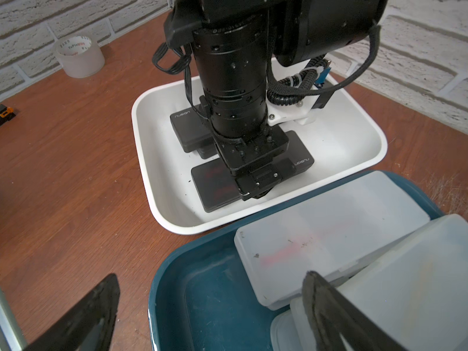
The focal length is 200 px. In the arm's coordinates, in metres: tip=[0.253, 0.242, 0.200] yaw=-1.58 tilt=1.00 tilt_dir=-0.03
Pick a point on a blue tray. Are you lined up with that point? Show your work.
Blue tray: pixel (208, 313)
Spot straight below the gripper: (211, 292)
Offset right in the picture ~ -0.004 m
Offset up in the picture ~ -0.021 m
Picture right, in the arm's axes = (cos(yaw), sin(yaw)) = (cos(-1.58), sin(-1.58)) = (-0.009, -1.000)
Picture up, in the arm's axes = (-sin(yaw), cos(yaw)) = (1.000, -0.009)
Move = offset right * picture right + offset up * picture up = -0.004 * (-0.009, -1.000) + (-0.021) * (1.000, -0.009) = (-0.021, 0.004) m
Target = tip + move = (0.253, 0.242) + (-0.021, 0.004) = (0.232, 0.246) m
Length of the move = sqrt((-0.021)**2 + 0.004**2) = 0.021 m
Lined up (within 0.02 m)? 0.021 >= 0.02, so no
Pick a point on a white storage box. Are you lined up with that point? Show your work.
White storage box: pixel (329, 234)
Spot straight below the gripper: (211, 292)
Offset right in the picture ~ 0.120 m
Offset up in the picture ~ 0.048 m
Picture right, in the arm's axes = (cos(yaw), sin(yaw)) = (cos(-1.58), sin(-1.58)) = (-0.009, -1.000)
Picture up, in the arm's axes = (-sin(yaw), cos(yaw)) = (1.000, -0.009)
Move = offset right * picture right + offset up * picture up = 0.120 * (-0.009, -1.000) + 0.048 * (1.000, -0.009) = (0.047, -0.120) m
Target = tip + move = (0.253, 0.242) + (0.047, -0.120) = (0.300, 0.122) m
Length of the move = sqrt(0.047**2 + (-0.120)**2) = 0.129 m
Lined up (within 0.02 m)? 0.129 >= 0.02, so no
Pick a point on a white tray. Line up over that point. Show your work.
White tray: pixel (344, 140)
Spot straight below the gripper: (211, 292)
Offset right in the picture ~ 0.228 m
Offset up in the picture ~ 0.214 m
Picture right, in the arm's axes = (cos(yaw), sin(yaw)) = (cos(-1.58), sin(-1.58)) = (-0.009, -1.000)
Picture up, in the arm's axes = (-sin(yaw), cos(yaw)) = (1.000, -0.009)
Move = offset right * picture right + offset up * picture up = 0.228 * (-0.009, -1.000) + 0.214 * (1.000, -0.009) = (0.212, -0.230) m
Target = tip + move = (0.253, 0.242) + (0.212, -0.230) = (0.465, 0.012) m
Length of the move = sqrt(0.212**2 + (-0.230)**2) = 0.313 m
Already lined up (within 0.02 m)? 0.313 >= 0.02, so no
